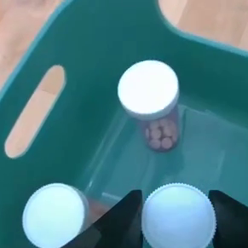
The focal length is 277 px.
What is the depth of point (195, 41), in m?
0.137
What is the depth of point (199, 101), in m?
0.175
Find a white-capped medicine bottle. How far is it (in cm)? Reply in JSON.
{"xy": [177, 219], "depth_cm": 9.3}
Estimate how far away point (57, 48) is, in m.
0.122
